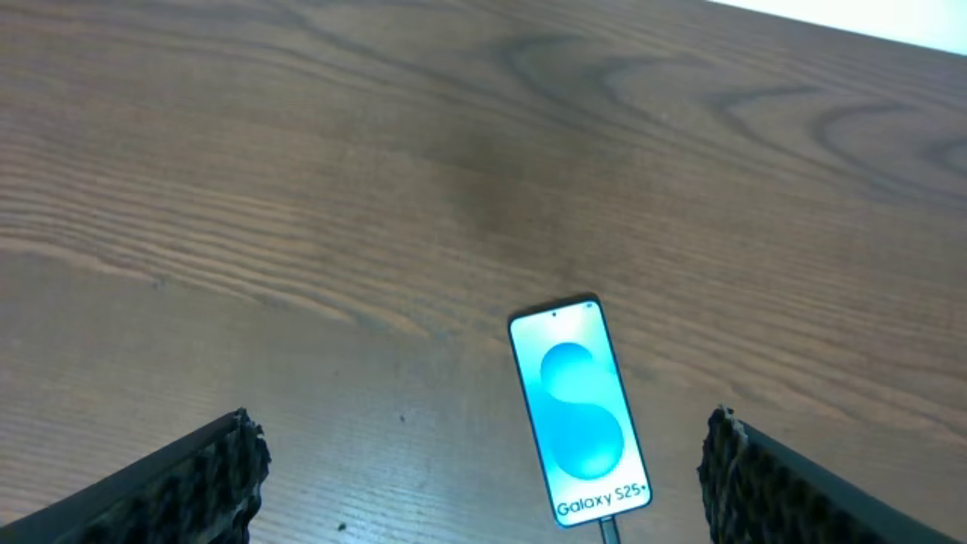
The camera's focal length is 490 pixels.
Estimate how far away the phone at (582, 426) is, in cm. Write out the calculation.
Real size ~ 16.3 cm
Opposite edges: (549, 302), (606, 515)
Apparent size = sqrt((606 - 549)**2 + (515 - 302)**2) = 220 px
Distance from the camera = focal length * real size / apparent size = 490 * 16.3 / 220 = 36.3 cm
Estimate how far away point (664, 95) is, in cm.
42.8
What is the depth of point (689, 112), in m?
0.426
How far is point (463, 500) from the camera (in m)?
0.360
